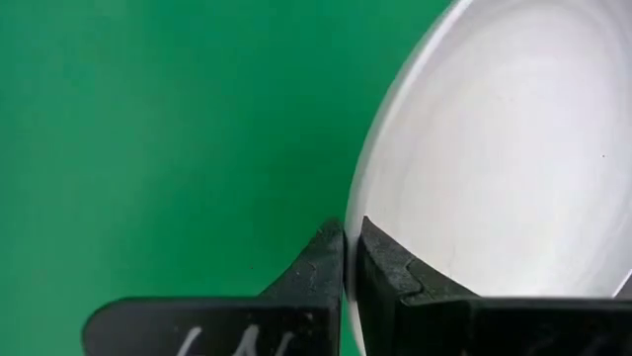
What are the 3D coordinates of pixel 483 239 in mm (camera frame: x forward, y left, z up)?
(145, -75, -27)

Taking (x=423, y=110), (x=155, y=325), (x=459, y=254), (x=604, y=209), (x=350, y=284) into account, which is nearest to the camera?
(x=155, y=325)

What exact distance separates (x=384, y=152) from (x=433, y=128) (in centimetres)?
2.2

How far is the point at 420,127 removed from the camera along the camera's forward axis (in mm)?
117

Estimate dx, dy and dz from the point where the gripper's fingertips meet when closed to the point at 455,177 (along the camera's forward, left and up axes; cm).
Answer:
(2.0, -4.6, 2.1)

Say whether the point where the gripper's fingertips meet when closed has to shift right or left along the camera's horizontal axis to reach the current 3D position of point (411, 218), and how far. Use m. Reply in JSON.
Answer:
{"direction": "right", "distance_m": 0.026}

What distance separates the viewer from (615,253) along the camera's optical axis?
188 mm

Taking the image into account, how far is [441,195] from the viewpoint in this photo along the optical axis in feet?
0.425

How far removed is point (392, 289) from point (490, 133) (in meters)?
0.097

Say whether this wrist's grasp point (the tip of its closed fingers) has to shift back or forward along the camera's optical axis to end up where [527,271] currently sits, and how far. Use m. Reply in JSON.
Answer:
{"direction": "forward", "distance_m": 0.053}

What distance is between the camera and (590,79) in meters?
0.141

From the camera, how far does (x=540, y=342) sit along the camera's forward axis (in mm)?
35

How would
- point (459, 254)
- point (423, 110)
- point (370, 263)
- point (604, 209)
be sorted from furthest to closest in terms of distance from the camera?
point (604, 209), point (459, 254), point (423, 110), point (370, 263)

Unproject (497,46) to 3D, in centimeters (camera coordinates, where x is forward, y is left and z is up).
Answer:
(11.9, -6.7, 5.0)

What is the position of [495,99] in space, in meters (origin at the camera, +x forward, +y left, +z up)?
(0.126, -0.070, 0.032)

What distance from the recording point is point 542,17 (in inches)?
4.81

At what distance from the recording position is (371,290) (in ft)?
0.248

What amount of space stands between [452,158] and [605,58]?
0.087 m

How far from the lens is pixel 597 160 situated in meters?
0.159

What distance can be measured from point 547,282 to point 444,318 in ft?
0.571

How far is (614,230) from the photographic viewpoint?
0.182 meters

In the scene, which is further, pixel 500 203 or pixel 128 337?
pixel 500 203

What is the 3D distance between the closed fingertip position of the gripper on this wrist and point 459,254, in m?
0.063

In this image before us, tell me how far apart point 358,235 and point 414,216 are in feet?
0.151

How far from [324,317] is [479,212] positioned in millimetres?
122

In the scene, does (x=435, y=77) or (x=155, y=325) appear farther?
(x=435, y=77)

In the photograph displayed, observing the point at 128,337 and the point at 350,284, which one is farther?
the point at 350,284
